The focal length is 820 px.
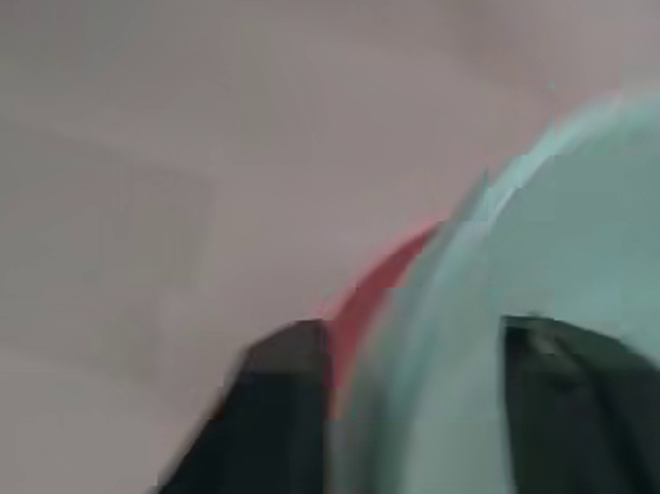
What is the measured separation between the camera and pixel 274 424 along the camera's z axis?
0.07m

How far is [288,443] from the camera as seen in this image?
2.74 inches

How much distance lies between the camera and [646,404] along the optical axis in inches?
2.83

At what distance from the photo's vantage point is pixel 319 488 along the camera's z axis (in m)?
0.07

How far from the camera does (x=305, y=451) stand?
0.07 metres

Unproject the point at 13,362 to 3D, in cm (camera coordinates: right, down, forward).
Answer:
(-7.4, 2.7, 19.1)

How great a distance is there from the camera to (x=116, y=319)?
7.94 inches

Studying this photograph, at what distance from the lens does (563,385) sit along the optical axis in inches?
2.99

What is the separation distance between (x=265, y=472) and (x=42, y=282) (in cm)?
14.7

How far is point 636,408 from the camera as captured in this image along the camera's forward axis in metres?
0.07

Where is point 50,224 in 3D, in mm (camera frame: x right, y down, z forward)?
(-69, -6, 204)

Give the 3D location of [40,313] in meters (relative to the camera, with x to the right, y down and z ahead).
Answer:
(-0.069, 0.016, 0.197)

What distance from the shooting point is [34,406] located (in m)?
0.19
